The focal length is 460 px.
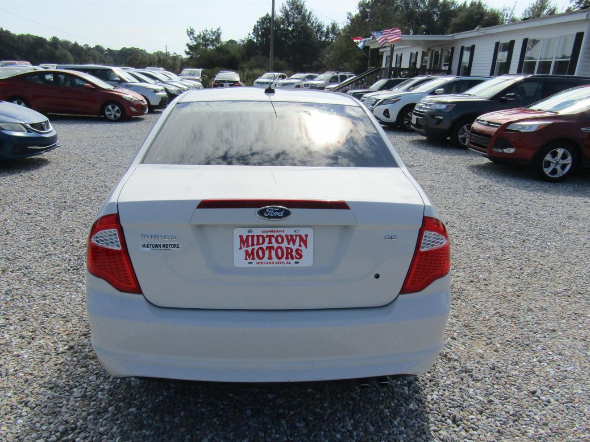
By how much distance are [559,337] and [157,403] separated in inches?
105

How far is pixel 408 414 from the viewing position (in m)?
2.42

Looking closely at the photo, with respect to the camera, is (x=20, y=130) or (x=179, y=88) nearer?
(x=20, y=130)

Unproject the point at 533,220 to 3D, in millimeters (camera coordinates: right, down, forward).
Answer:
(2964, -8, 5793)

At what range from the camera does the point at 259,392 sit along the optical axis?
98.9 inches

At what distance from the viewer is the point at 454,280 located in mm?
4059

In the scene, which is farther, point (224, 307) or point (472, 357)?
point (472, 357)

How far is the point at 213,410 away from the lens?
2.38 meters

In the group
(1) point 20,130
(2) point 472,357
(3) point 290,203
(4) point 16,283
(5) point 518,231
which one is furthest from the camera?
(1) point 20,130

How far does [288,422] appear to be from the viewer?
2329 millimetres

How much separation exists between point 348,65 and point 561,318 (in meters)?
50.3

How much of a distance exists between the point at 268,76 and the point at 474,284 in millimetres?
29409

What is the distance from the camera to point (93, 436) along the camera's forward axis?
2.17 meters

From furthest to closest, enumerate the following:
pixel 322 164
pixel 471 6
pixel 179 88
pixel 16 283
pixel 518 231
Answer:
pixel 471 6 > pixel 179 88 > pixel 518 231 > pixel 16 283 > pixel 322 164

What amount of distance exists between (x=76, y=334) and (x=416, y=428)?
2186mm

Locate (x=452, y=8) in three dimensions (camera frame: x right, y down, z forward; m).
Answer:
(21.51, -29.17, 63.73)

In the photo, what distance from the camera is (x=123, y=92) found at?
14575 mm

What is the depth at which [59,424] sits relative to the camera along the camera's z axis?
2.23 meters

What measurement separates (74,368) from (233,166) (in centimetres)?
155

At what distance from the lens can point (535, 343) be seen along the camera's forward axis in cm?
314

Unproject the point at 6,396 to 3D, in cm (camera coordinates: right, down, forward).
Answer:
(-154, 93, 242)

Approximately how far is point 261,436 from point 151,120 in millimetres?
14662

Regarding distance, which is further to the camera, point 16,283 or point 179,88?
point 179,88
